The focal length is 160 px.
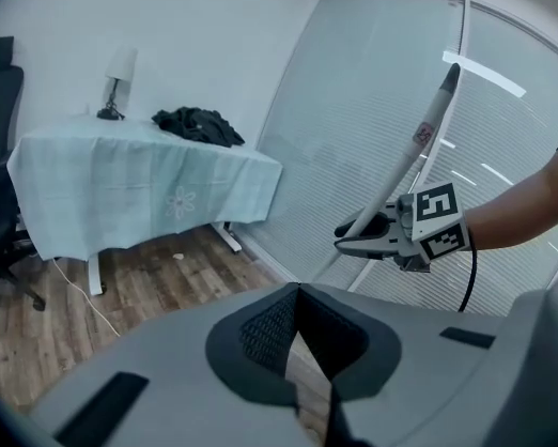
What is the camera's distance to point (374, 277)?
81.7cm

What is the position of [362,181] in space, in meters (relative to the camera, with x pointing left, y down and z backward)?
(-0.447, -0.221, -0.772)

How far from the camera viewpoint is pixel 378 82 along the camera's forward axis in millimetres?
577

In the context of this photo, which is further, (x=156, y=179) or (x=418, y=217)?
(x=156, y=179)

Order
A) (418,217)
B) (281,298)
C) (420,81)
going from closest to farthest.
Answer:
(281,298)
(418,217)
(420,81)

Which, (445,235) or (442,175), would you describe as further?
(442,175)

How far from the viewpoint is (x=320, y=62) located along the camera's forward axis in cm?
73.1

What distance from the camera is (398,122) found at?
0.587m

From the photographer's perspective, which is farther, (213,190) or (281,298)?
(213,190)

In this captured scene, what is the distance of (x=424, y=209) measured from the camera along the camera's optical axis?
0.507 feet

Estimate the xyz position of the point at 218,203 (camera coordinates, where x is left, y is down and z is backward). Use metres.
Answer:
(0.330, -0.103, -0.856)

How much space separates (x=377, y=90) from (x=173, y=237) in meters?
1.656

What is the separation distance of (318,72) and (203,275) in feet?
4.985

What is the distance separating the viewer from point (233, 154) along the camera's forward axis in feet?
2.424

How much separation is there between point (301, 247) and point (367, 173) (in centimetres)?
63.1

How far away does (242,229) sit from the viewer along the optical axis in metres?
1.463

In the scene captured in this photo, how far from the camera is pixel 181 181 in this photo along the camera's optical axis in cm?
62.1

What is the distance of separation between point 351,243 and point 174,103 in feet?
3.969

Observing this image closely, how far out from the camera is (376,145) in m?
0.685

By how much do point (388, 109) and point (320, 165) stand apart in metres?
0.496

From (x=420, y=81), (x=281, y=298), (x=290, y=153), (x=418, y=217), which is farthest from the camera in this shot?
(x=290, y=153)

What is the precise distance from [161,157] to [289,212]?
0.804 m

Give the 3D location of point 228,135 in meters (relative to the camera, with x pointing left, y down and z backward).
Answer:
(0.299, -0.494, -0.826)
